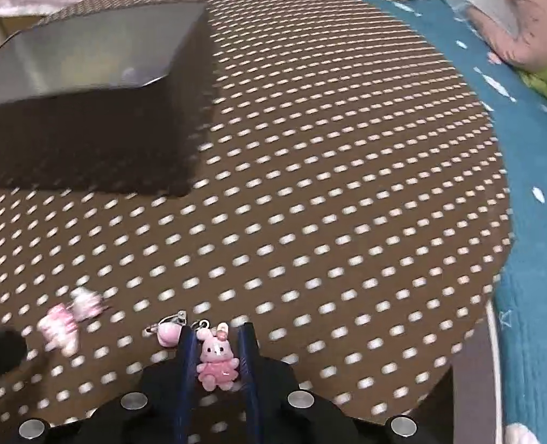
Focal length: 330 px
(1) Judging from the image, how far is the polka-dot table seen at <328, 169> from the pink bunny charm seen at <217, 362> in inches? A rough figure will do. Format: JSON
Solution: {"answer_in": 4}
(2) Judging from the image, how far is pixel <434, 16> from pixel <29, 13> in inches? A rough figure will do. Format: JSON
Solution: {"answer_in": 59}
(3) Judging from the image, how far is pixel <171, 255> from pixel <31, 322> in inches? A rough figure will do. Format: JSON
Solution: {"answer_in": 3}
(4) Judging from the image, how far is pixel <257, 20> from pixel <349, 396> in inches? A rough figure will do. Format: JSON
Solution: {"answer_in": 12}
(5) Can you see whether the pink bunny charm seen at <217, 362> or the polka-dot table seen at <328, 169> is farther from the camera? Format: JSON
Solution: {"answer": "polka-dot table"}
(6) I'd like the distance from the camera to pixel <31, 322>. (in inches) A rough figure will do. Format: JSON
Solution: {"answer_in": 5}
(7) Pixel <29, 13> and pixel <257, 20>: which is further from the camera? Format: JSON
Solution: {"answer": "pixel <29, 13>"}
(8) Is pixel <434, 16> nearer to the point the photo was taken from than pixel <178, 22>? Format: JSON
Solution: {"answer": false}
